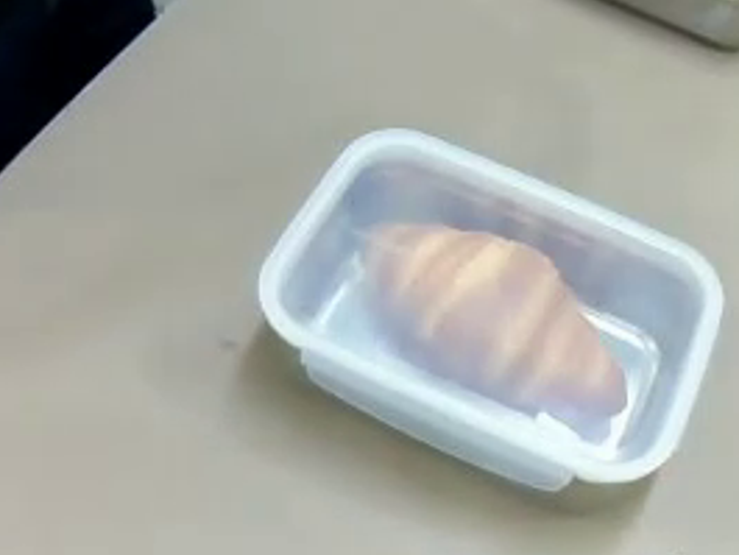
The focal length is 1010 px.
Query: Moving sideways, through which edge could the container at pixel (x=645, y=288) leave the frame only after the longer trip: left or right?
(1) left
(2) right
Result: 1
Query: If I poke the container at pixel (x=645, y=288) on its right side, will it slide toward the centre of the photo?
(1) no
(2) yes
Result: 2
